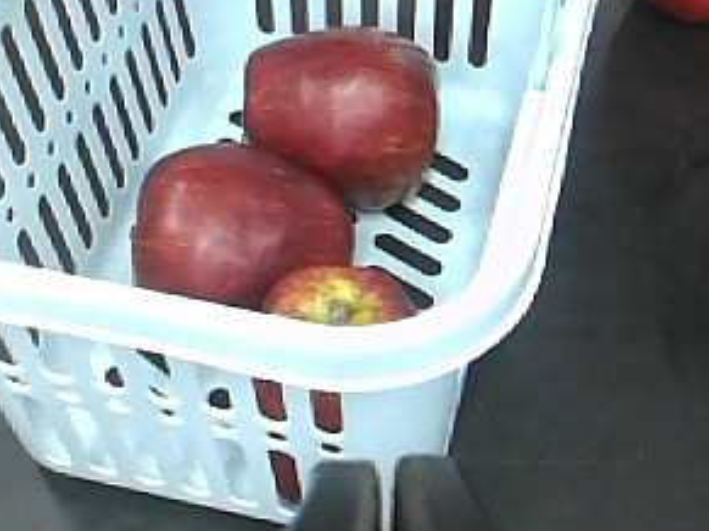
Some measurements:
Question: Give a pixel on the basket, and its distance along the optical axis in centimeters.
Answer: (42, 69), 41.5 centimetres

Question: Measure the spot at (395, 339) to the spot at (103, 524), straight line. Use a full sentence.
Answer: The Euclidean distance from the spot at (395, 339) to the spot at (103, 524) measures 17.8 centimetres.

Question: What's farther from the viewpoint: the spot at (456, 317) or the spot at (96, 159)? Use a full sentence.
Answer: Out of the spot at (456, 317) and the spot at (96, 159), the one further from the camera is the spot at (96, 159).

